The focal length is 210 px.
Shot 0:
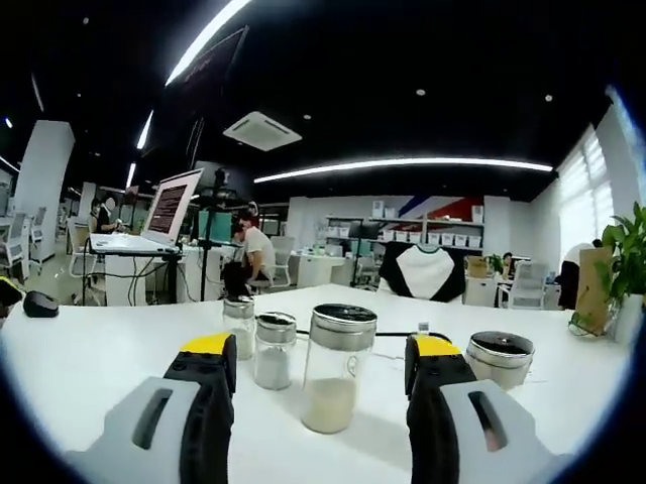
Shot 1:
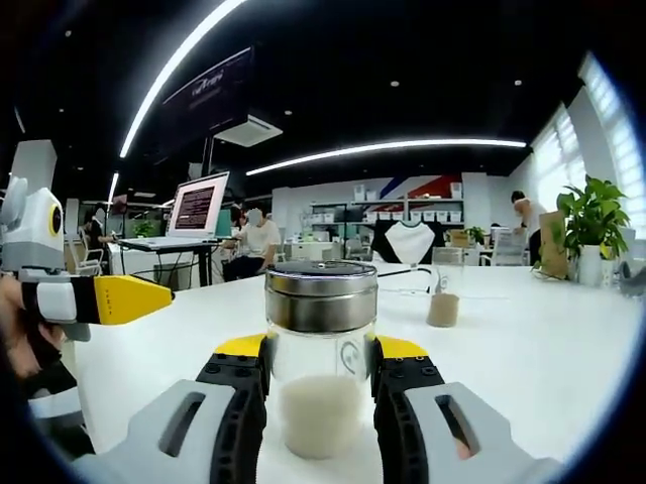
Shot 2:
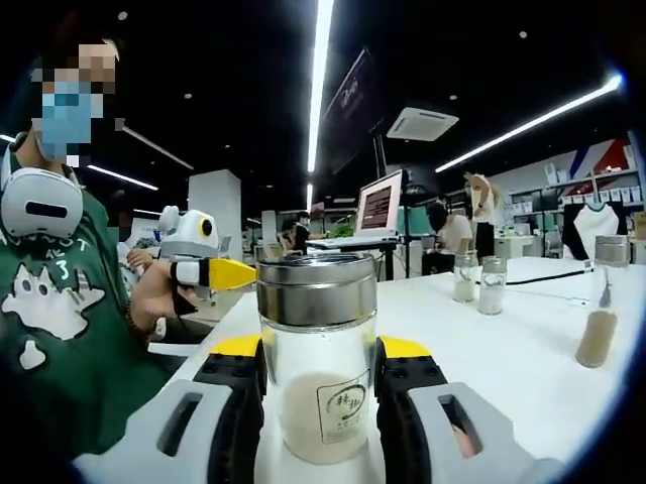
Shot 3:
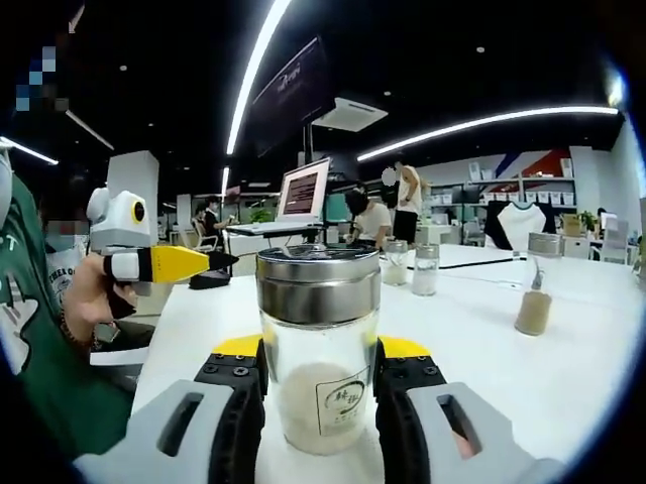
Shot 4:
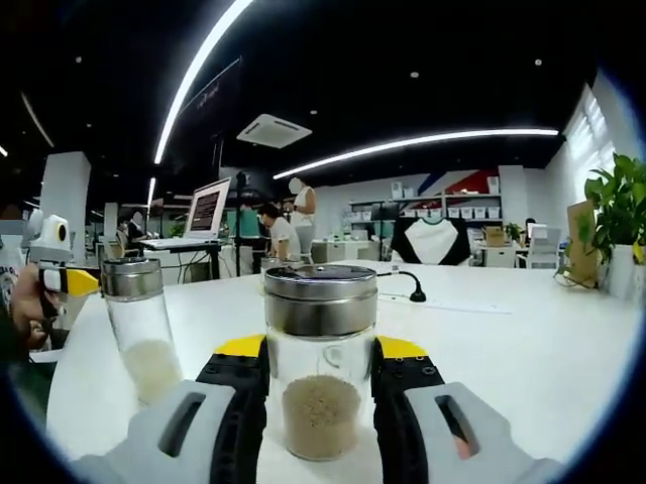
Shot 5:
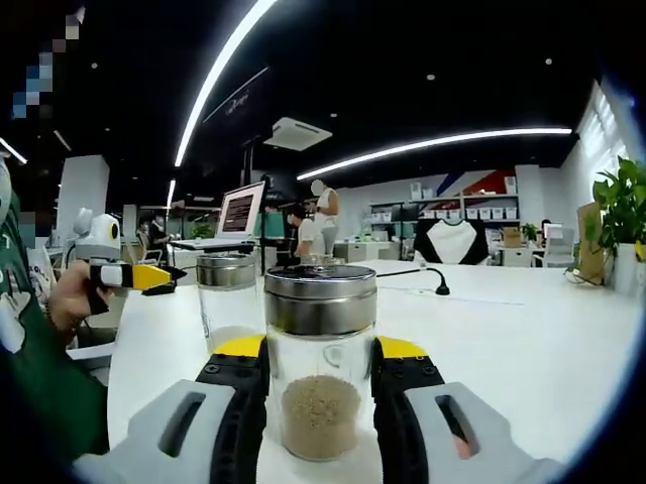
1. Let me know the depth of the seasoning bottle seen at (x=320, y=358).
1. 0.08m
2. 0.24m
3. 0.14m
1
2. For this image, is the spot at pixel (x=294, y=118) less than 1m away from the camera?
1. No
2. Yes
1
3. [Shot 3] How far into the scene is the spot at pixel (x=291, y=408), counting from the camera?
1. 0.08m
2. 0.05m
1
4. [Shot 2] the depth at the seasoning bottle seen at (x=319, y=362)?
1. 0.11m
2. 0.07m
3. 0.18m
2
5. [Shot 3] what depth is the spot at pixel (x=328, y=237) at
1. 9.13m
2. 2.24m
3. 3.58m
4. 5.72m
2
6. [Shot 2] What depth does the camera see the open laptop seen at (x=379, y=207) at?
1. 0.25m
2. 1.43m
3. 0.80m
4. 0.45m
3
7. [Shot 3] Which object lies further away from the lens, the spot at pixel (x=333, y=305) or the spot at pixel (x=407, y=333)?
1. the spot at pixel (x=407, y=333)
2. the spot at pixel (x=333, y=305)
1
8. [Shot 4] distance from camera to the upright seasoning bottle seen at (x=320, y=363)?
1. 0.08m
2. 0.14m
1
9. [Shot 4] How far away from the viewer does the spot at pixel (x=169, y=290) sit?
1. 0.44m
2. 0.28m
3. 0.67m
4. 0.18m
1
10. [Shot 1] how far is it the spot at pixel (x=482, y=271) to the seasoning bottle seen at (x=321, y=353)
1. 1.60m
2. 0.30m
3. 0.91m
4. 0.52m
3
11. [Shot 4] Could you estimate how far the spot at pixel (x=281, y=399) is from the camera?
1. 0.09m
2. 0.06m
1
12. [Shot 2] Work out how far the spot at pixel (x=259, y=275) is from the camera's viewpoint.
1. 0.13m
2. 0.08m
2
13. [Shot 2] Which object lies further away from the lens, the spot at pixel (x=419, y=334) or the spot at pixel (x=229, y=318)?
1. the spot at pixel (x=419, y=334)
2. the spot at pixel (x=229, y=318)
2
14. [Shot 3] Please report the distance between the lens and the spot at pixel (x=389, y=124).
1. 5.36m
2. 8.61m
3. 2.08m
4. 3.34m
4
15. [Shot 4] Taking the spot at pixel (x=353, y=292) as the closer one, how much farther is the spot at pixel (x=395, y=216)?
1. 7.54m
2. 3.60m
2
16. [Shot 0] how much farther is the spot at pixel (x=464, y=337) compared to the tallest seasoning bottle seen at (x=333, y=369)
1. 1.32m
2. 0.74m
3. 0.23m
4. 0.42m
3
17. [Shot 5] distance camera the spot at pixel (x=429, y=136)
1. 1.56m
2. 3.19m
2
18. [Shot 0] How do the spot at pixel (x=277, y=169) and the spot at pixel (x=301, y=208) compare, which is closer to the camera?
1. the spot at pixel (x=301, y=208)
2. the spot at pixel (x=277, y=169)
2
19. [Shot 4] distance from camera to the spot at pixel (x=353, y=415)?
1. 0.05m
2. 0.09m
2
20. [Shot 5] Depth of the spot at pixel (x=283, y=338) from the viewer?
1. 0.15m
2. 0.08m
2
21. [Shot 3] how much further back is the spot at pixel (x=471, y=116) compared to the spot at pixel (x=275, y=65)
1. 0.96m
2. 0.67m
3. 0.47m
2
